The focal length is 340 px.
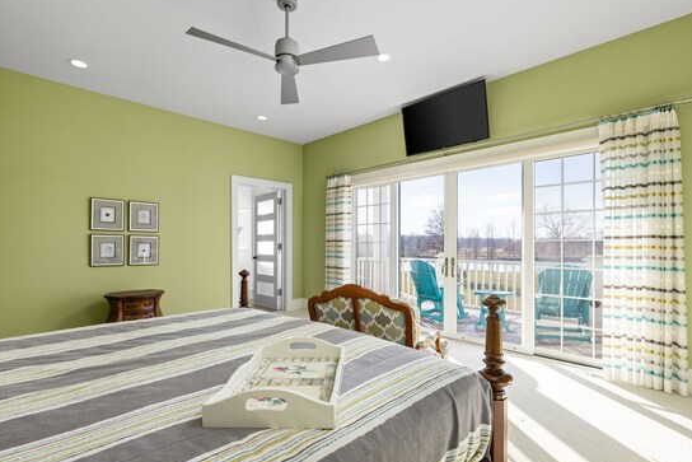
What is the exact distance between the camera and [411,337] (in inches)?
85.3

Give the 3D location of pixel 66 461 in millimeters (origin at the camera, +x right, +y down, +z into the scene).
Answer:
(-592, 488, 686)

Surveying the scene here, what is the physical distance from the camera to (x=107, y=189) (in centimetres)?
375

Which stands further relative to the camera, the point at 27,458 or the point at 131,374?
the point at 131,374

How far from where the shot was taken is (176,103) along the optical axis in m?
4.04

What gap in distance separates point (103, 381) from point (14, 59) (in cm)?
354

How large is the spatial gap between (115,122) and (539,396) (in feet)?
16.2

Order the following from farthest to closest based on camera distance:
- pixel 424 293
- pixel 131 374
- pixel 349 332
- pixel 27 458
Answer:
pixel 424 293 → pixel 349 332 → pixel 131 374 → pixel 27 458

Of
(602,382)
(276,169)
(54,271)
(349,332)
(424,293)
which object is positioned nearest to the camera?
(349,332)

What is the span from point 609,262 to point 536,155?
3.88 feet

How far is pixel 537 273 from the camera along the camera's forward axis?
11.4ft

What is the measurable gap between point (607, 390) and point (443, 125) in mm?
2840

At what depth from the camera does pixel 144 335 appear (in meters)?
1.69

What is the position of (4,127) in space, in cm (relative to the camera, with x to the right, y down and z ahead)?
(-324, -97, 317)

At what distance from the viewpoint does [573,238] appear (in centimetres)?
332

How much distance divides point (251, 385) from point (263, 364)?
0.69 feet

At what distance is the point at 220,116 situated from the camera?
14.6 feet

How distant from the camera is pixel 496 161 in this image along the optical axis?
11.9 ft

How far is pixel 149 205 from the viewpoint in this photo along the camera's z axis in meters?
4.04

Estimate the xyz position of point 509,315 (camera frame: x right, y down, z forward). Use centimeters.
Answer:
(212, 110, 449)

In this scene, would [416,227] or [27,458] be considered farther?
[416,227]

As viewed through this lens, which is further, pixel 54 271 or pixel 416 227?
pixel 416 227

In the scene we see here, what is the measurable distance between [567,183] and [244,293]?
10.5 feet
